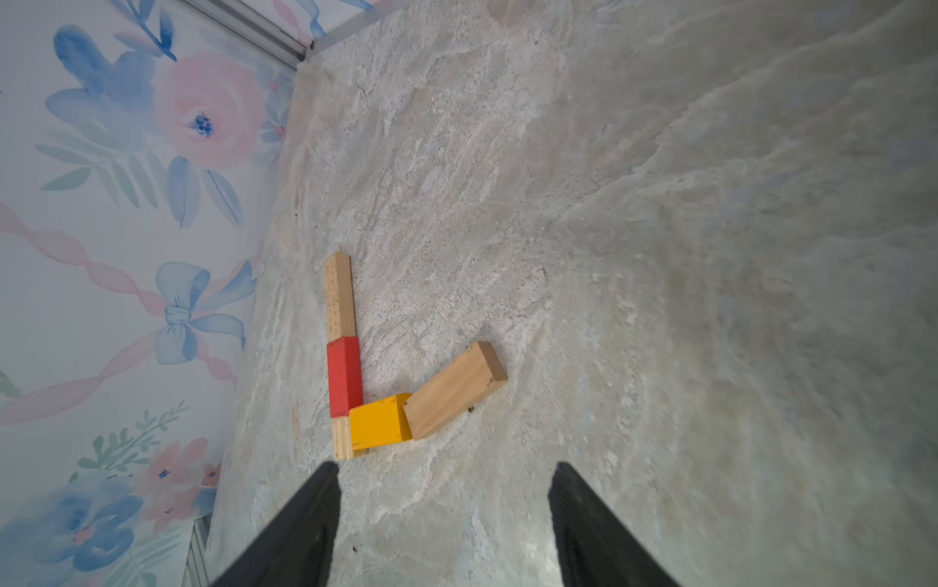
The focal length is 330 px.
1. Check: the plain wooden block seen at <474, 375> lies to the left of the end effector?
No.
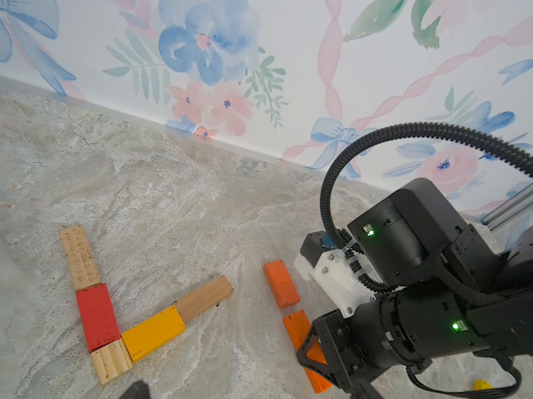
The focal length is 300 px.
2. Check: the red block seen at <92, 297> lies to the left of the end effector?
Yes.
